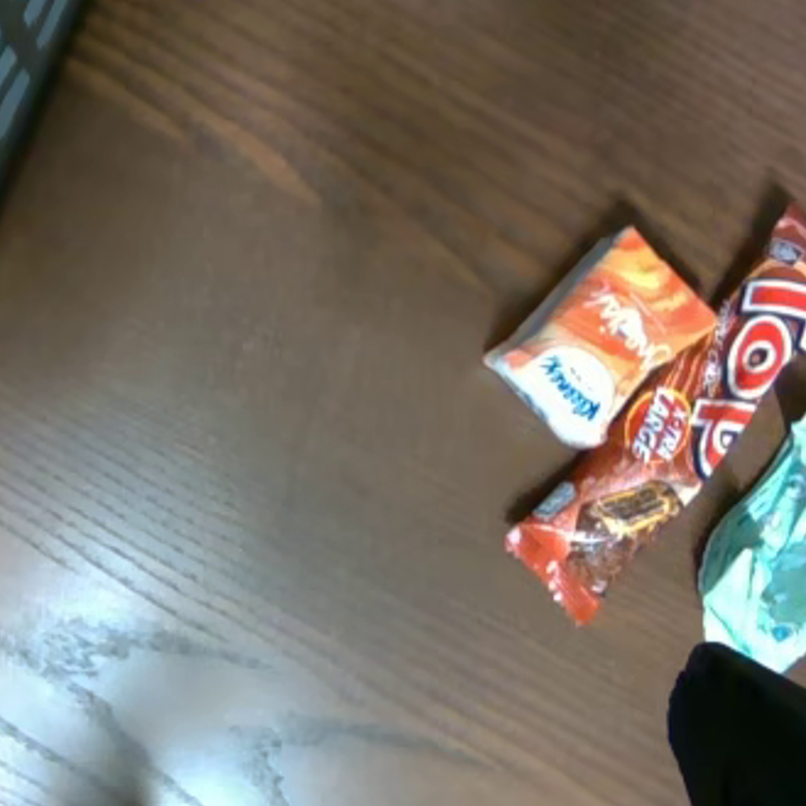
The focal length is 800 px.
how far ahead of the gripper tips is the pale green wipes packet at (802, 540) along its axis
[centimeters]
18.1cm
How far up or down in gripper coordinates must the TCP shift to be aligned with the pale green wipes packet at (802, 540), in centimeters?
down: 10.9cm
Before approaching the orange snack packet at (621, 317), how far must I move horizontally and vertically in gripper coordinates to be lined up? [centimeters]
right: 12.5cm, down: 2.8cm
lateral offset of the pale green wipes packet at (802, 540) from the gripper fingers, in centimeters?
right: 20.0cm
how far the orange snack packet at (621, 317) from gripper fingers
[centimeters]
24.5cm
